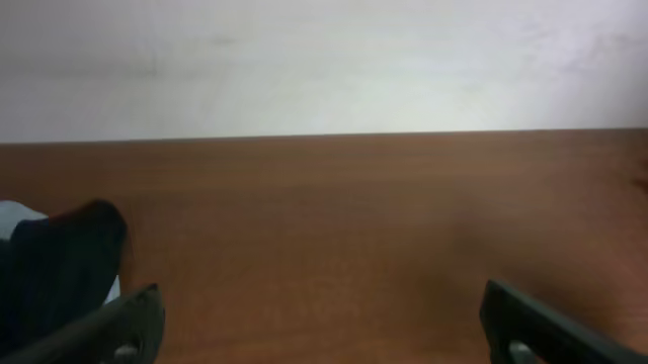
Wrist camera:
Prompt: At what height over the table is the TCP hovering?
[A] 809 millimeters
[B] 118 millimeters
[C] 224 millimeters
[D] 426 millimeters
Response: [C]

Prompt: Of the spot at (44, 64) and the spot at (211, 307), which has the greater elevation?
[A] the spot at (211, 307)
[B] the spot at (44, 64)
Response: [B]

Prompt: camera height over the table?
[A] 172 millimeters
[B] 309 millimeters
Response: [B]

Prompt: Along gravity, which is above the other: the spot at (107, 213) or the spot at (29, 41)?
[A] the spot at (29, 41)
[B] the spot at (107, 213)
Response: [A]

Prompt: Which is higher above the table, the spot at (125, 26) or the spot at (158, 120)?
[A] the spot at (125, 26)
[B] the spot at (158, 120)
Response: [A]

